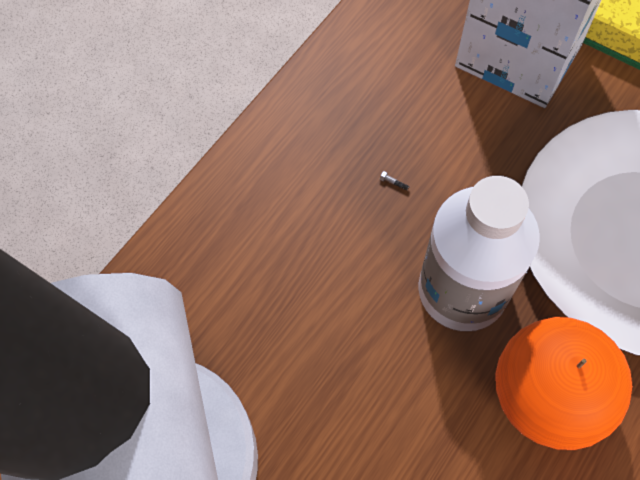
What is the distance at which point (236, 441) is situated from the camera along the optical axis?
1.469ft

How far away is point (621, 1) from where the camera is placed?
577 millimetres

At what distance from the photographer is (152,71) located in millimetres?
1425

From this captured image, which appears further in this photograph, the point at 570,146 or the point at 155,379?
the point at 570,146

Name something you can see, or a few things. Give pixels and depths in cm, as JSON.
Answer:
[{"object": "bottle", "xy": [478, 254], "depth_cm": 42.4}]

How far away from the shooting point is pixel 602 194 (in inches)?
21.38

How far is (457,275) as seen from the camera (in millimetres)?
438

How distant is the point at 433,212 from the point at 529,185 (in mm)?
65

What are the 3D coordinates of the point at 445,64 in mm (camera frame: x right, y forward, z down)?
(92, 594, -129)

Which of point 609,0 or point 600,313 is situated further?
point 609,0

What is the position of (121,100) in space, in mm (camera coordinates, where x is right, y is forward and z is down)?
(-344, 1401, -242)

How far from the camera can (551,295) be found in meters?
0.495

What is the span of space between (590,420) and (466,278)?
0.324 feet

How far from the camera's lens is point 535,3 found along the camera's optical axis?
499 mm

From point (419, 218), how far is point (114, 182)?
2.931ft

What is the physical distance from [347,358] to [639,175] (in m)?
0.237

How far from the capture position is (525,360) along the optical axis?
17.31 inches

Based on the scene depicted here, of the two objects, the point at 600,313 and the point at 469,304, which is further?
the point at 600,313
